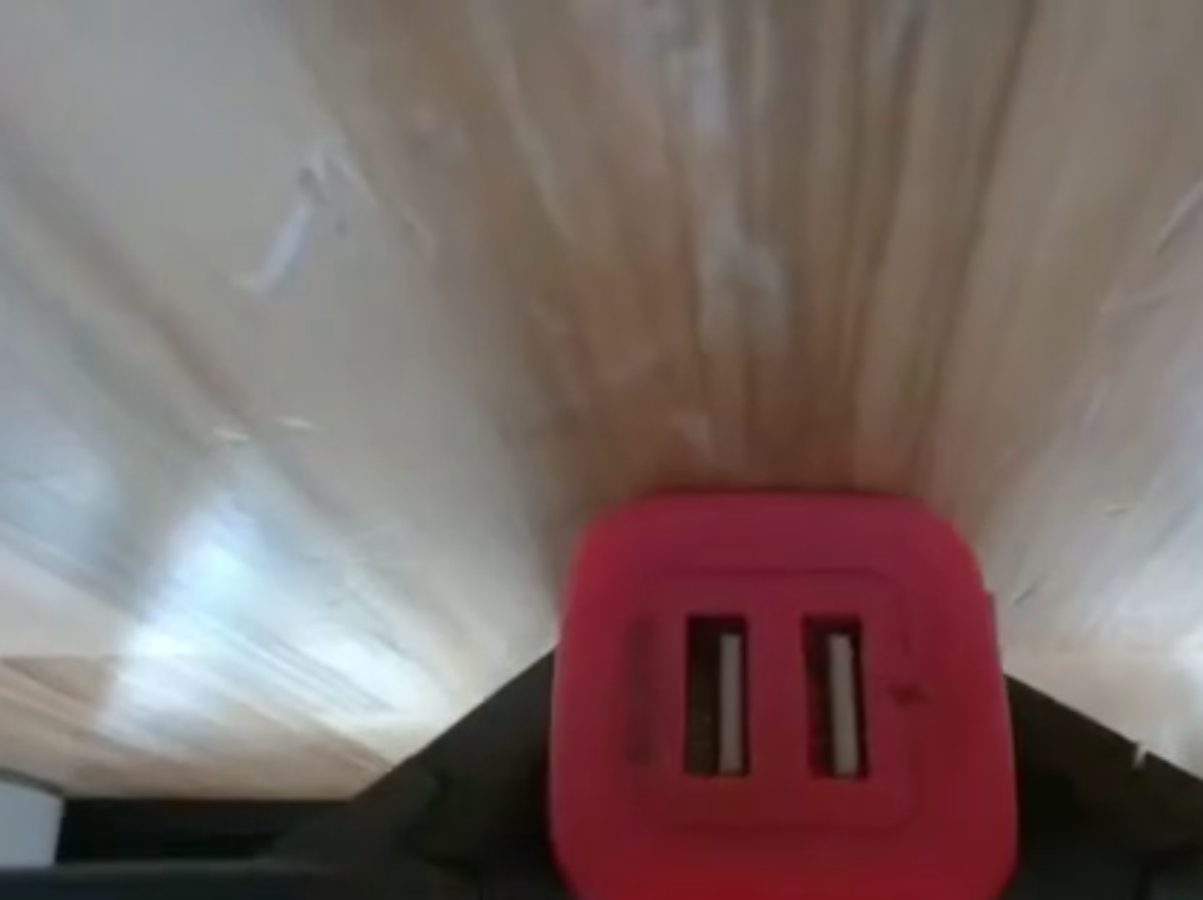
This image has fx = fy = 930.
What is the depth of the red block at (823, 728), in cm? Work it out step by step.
Physical size ≈ 3.3 cm
Opposite edges: (552, 728), (1010, 728)
Size in pixels = 1010 - 552 = 458 px
Depth = focal length · physical size / size in pixels = 930 · 3.3 / 458 = 6.7 cm
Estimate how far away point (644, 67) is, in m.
0.040
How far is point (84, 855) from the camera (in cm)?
20.5
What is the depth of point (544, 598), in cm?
9.6
